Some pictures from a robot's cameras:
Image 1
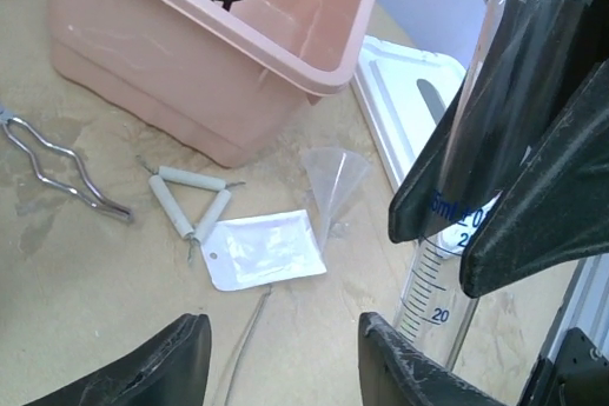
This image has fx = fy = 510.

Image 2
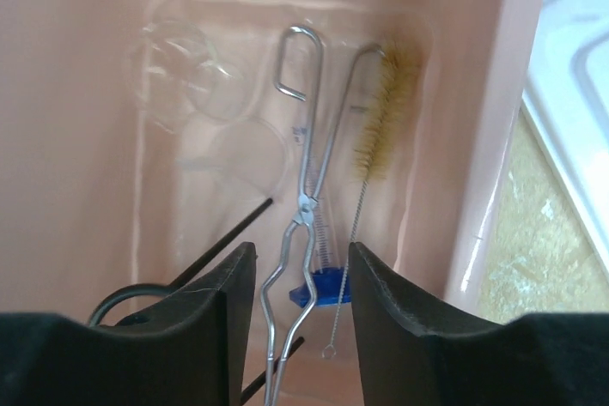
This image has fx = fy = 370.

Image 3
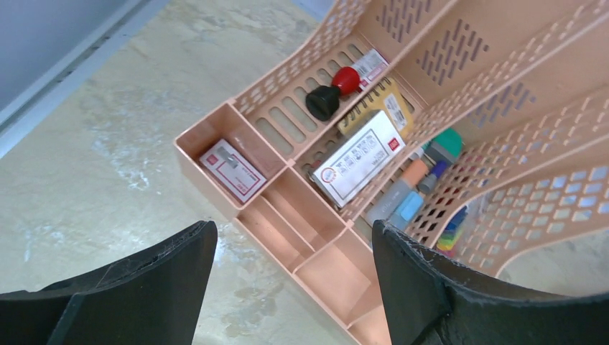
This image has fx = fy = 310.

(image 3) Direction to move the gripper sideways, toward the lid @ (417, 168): right.
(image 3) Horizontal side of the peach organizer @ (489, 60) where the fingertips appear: left
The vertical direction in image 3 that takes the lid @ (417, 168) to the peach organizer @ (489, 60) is up.
